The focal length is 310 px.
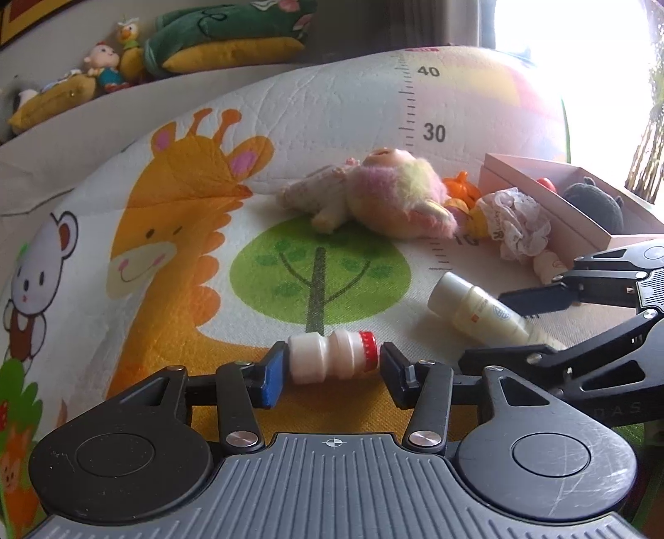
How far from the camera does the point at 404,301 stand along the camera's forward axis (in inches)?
8.19

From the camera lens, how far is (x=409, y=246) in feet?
0.879

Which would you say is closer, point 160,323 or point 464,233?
point 160,323

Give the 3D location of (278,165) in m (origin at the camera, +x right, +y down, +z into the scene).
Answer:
(-0.066, -0.133, 0.360)

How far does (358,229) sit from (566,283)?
190 mm

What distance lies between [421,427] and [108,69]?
1247mm

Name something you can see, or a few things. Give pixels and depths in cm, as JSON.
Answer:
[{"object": "red cap", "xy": [368, 345], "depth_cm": 14.0}, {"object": "tube", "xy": [477, 311], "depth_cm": 16.3}, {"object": "play mat", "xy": [332, 108], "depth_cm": 33.9}, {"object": "small white bottle", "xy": [332, 356], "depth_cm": 13.6}]

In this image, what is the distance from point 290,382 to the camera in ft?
0.506

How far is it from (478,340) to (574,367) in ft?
0.245

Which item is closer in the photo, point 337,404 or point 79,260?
point 337,404

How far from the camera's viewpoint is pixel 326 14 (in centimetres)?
82.9

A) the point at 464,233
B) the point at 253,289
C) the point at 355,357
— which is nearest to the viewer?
the point at 355,357

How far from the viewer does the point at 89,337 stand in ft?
0.797

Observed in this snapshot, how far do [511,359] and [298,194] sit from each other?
0.235m

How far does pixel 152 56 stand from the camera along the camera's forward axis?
0.652m

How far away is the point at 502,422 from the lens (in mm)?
60

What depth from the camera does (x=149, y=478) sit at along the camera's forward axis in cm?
4.3

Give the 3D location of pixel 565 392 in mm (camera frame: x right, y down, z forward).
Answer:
(90, 46, 88)
